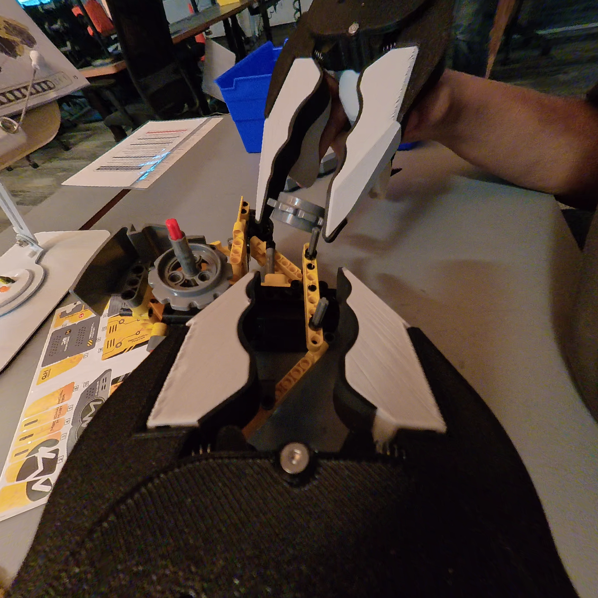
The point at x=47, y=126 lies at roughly 25.4 centimetres from the camera.
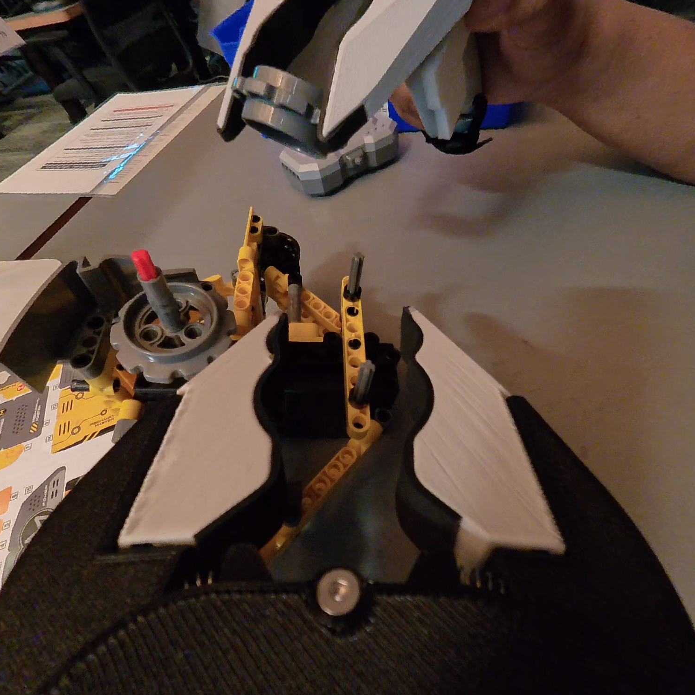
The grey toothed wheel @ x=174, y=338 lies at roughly 12.3 centimetres from the camera.
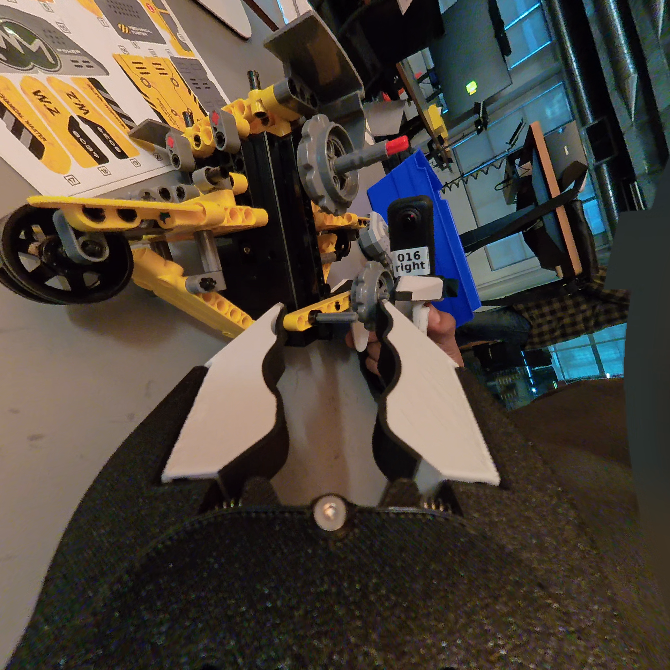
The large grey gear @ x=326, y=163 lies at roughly 11.7 centimetres from the camera.
